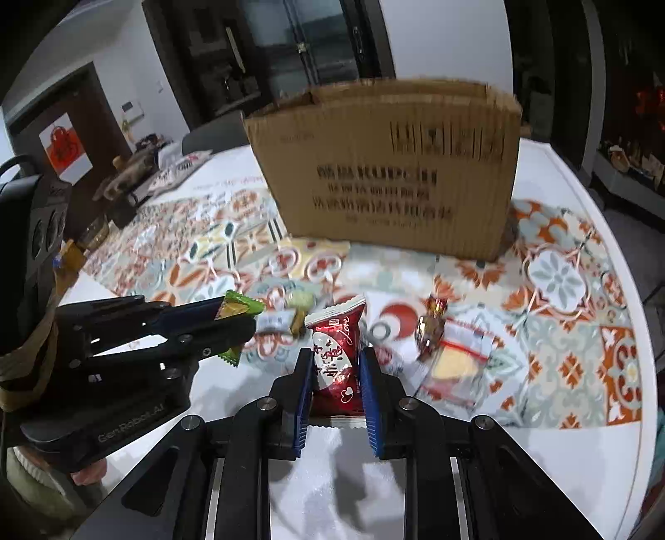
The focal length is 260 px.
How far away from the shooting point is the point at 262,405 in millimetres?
75

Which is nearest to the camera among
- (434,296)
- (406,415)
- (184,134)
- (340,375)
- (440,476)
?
(440,476)

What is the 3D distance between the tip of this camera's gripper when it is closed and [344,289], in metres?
0.12

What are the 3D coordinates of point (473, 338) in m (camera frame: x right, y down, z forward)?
(0.106, 0.041, 0.177)

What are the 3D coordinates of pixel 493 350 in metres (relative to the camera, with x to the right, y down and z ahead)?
(0.122, 0.050, 0.169)

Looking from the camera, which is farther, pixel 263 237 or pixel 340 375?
pixel 263 237

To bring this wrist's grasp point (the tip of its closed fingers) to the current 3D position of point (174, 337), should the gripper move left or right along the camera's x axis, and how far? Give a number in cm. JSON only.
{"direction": "left", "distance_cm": 7.8}

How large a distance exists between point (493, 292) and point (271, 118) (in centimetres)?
24.6

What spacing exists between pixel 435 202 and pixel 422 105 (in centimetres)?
8.2

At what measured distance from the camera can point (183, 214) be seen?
1.540 ft

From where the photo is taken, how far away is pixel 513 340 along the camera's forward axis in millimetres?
168

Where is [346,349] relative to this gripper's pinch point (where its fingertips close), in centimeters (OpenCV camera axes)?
(0.3, -0.8, -1.6)

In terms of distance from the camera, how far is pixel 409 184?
188 mm

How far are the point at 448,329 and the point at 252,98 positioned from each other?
2750 mm

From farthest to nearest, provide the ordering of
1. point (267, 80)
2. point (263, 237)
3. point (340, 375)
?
point (267, 80) > point (263, 237) > point (340, 375)

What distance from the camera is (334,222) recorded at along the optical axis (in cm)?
25.8

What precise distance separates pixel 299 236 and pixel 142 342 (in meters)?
0.25

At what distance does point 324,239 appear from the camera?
0.954 feet

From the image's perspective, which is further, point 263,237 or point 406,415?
point 263,237

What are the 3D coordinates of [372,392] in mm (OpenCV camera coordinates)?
(13, 38, 85)

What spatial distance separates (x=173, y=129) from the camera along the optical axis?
1515 mm

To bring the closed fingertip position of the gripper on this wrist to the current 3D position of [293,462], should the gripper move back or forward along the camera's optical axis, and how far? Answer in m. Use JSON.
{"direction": "forward", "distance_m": 0.022}

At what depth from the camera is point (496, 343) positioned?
171 mm

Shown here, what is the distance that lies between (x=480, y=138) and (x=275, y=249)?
0.25 metres

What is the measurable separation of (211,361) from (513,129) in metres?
0.31

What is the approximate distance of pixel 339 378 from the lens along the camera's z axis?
107 mm
